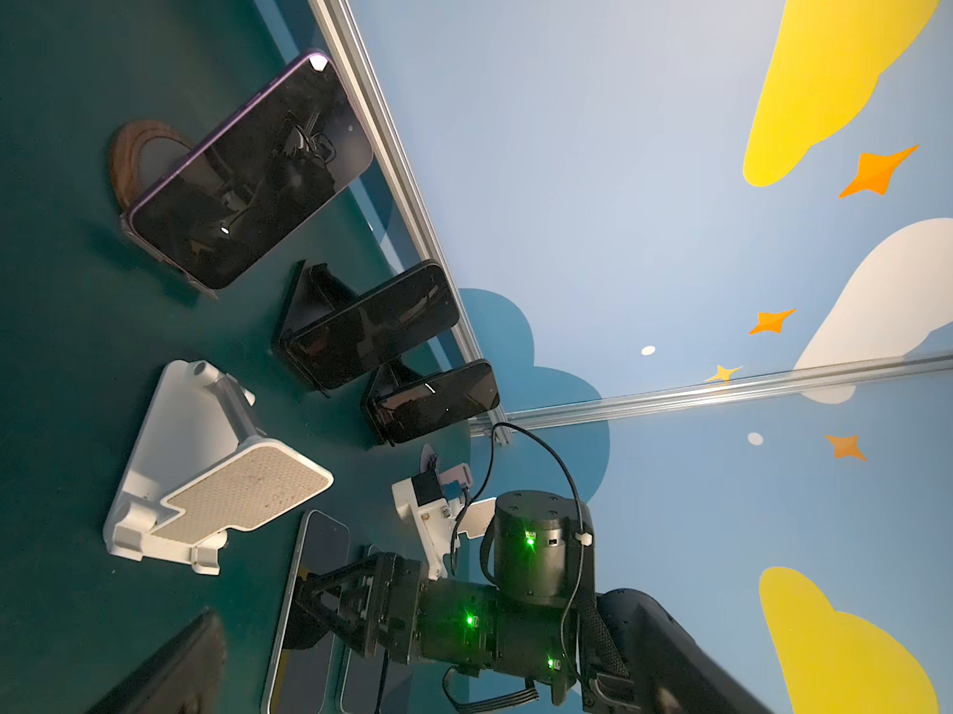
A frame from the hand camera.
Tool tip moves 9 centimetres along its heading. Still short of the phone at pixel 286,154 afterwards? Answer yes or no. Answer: yes
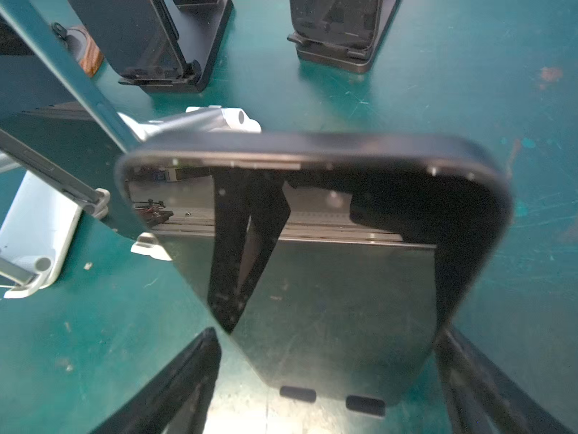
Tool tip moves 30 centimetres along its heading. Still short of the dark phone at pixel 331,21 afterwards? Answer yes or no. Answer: no
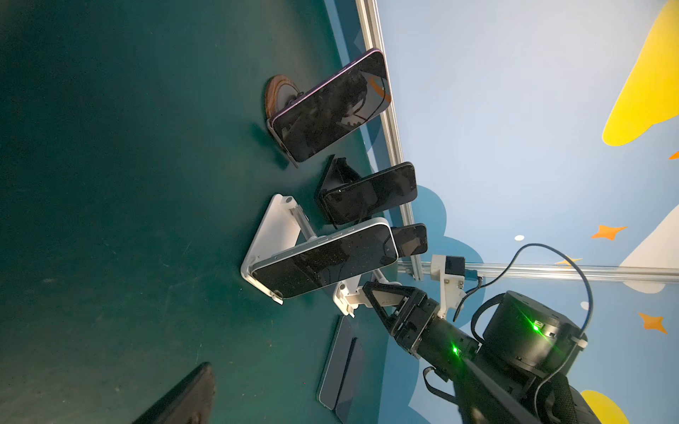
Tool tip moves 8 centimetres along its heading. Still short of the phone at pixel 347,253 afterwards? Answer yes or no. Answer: yes
